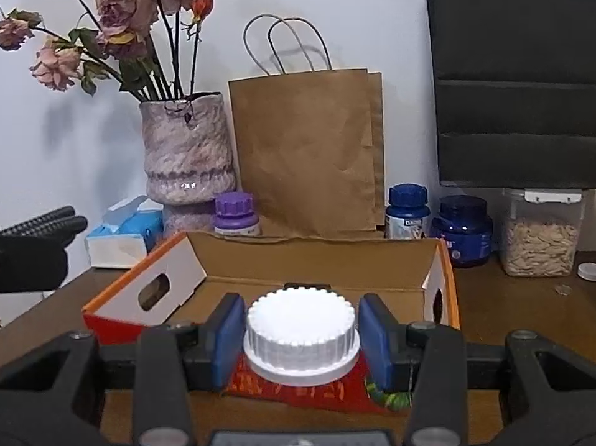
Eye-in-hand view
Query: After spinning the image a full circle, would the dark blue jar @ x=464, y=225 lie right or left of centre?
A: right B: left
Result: A
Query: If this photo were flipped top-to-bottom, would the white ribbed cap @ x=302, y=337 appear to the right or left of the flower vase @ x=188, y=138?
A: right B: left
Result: A
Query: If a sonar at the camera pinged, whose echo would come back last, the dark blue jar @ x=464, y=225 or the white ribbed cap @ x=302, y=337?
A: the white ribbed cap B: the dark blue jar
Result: B
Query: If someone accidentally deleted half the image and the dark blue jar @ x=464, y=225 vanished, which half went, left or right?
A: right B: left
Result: A
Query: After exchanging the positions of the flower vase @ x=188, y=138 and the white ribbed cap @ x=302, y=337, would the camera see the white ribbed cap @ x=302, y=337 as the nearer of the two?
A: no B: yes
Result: A
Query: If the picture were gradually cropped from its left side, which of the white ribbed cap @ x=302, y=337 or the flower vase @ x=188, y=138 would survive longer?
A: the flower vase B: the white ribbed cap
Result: B
